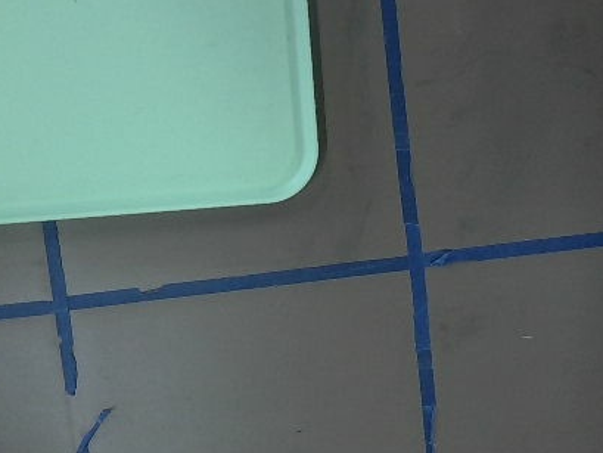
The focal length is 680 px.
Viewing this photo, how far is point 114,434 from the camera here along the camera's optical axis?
0.474 m

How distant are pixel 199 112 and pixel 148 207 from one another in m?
0.072

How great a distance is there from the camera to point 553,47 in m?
0.467

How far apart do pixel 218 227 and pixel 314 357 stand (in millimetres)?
112

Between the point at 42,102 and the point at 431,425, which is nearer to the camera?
the point at 42,102

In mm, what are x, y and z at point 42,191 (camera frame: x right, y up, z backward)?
(-174, 24, -457)

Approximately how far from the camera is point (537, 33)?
46.6cm

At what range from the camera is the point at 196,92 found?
45.8cm

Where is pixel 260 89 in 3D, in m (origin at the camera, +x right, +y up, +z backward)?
(-0.028, 0.091, -0.459)

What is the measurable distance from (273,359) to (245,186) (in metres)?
0.121

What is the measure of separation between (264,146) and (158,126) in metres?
0.072

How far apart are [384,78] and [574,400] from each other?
0.865 ft

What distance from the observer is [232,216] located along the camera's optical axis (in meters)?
0.466

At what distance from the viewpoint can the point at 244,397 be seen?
0.476m

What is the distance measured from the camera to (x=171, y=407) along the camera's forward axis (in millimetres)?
474

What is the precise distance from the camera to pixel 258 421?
477 millimetres

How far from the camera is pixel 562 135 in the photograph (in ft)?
1.549

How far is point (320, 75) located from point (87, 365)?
10.01 inches

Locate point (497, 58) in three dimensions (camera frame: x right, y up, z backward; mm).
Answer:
(132, 113, -466)

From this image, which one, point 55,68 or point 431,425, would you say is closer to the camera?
point 55,68
